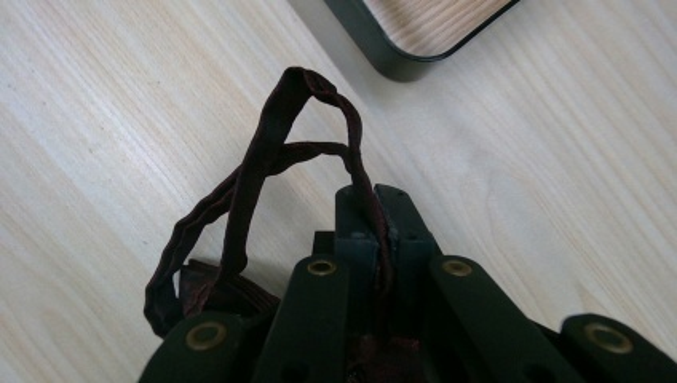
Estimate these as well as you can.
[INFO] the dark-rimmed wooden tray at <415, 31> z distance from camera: 6in
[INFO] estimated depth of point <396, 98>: 6in
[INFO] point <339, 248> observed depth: 3in
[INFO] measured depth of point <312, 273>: 3in
